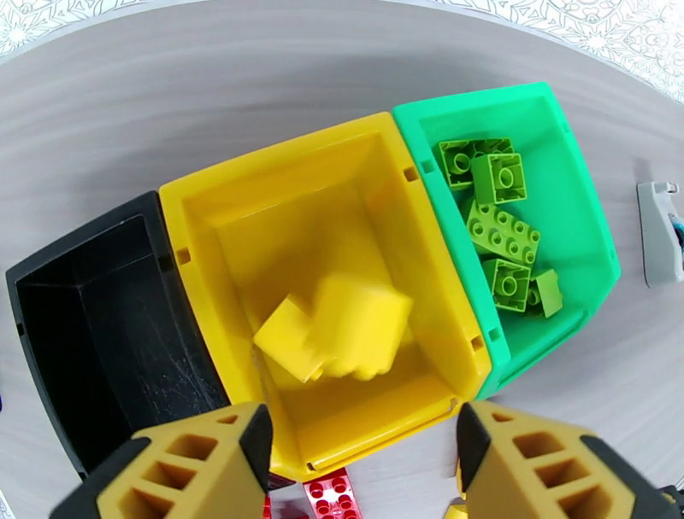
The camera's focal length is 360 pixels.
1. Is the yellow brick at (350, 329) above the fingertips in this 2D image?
Yes.
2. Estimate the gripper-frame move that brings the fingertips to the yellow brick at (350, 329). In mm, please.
The hand-frame displacement from the fingertips to the yellow brick at (350, 329) is 3 millimeters left, 41 millimeters down and 94 millimeters forward.
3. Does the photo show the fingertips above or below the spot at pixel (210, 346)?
In the photo, the fingertips are below the spot at pixel (210, 346).
